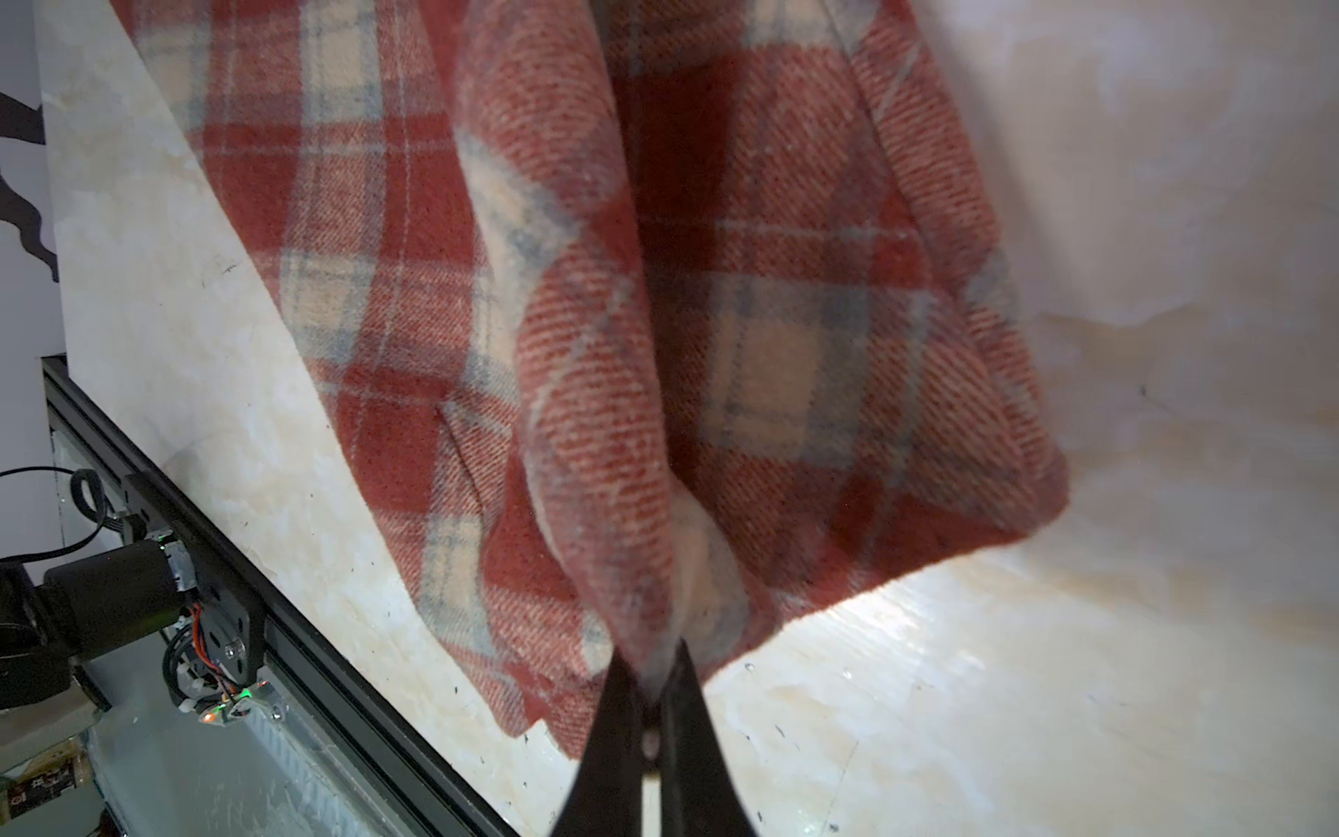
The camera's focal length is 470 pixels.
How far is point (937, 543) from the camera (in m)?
0.114
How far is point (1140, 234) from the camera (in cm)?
10.3
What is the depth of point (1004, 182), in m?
0.112
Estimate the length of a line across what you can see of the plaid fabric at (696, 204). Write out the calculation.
Physical size: about 23.4 cm
Endpoints: (318, 389), (942, 86)
Apparent size = sqrt((942 - 318)^2 + (389 - 86)^2) = 694 px
